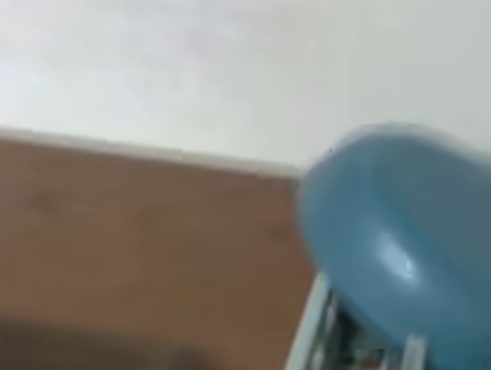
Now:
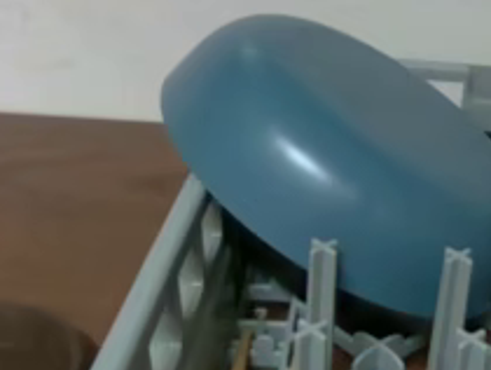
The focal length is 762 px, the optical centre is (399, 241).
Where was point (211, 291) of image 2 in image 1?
[328, 356]
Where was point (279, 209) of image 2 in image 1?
[386, 304]
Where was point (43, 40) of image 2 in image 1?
[187, 97]
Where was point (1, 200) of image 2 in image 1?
[154, 239]
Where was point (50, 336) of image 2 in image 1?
out of view
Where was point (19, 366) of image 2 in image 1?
out of view
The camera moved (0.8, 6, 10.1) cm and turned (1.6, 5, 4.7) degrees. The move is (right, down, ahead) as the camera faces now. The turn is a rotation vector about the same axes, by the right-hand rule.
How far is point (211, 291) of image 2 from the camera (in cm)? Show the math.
Same point in image 1: (328, 356)
Lens distortion: small
Corrected for the turn = (328, 356) rotated by (-1.6, -5, -4.7) degrees = (271, 388)
Shift in y = 388 - 291 = 97 px
Pixels from centre = 388 - 241 = 147 px
Depth = (focal length * move down - pixels from centre * move ahead) / shift = (762 * 6 - 147 * 10.1) / 97 = (4572 - 1484.7) / 97 = 3087.3 / 97 = 31.8 cm
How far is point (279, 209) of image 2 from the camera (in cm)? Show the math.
Same point in image 1: (386, 304)
Lens distortion: small
Corrected for the turn = (386, 304) rotated by (-1.6, -5, -4.7) degrees = (325, 329)
Shift in y = 329 - 209 = 120 px
Pixels from centre = 329 - 241 = 88 px
Depth = (focal length * move down - pixels from centre * move ahead) / shift = (762 * 6 - 88 * 10.1) / 120 = (4572 - 888.8) / 120 = 3683.2 / 120 = 30.7 cm
